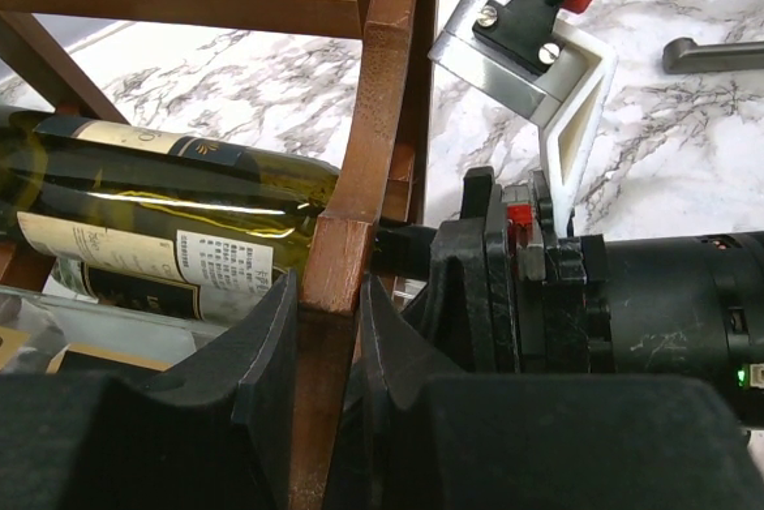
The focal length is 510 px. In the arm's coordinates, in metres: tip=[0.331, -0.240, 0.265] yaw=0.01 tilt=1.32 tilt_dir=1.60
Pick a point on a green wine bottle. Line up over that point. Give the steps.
Green wine bottle: pixel (129, 197)
Spot straight below the gripper: (331, 287)
Error right in the picture ≈ -0.102 m
Error up in the picture ≈ 0.065 m
Picture right, in the arm's axes = (cos(yaw), sin(yaw)) = (cos(0.01), sin(0.01)) = (1.000, 0.010)
Picture up, in the arm's axes = (-sin(yaw), cos(yaw)) = (-0.010, 1.000)
Move = error right × picture right + error up × picture up = -0.102 × (1.000, 0.010) + 0.065 × (-0.010, 1.000) = (-0.103, 0.064) m
New position = tip + move = (0.331, -0.240) + (-0.103, 0.064) = (0.228, -0.176) m
Distance to move = √((-0.103)² + 0.064²) = 0.121 m
Lined up to begin with (within 0.02 m)? 0.121 ≥ 0.02, so no
